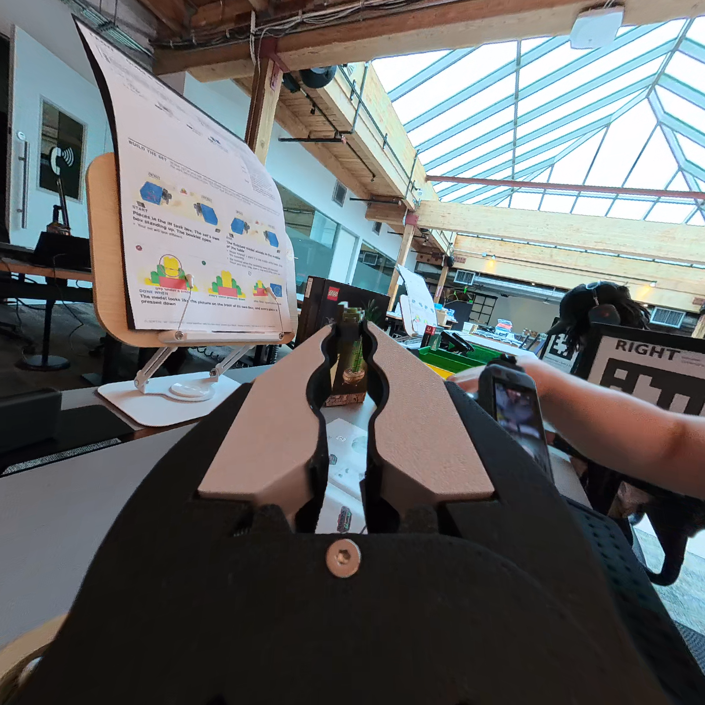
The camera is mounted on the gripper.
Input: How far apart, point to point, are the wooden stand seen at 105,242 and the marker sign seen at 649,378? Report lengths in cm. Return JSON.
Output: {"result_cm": 92.6}
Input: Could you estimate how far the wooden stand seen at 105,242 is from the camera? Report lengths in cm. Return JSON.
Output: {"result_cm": 33.7}
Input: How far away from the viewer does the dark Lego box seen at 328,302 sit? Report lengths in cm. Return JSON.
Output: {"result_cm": 56.9}
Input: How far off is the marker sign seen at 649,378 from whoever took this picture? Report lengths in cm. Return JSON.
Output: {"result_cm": 59.0}
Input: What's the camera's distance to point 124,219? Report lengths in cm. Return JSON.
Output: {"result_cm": 35.2}
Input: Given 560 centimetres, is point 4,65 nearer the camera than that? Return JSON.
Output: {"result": true}
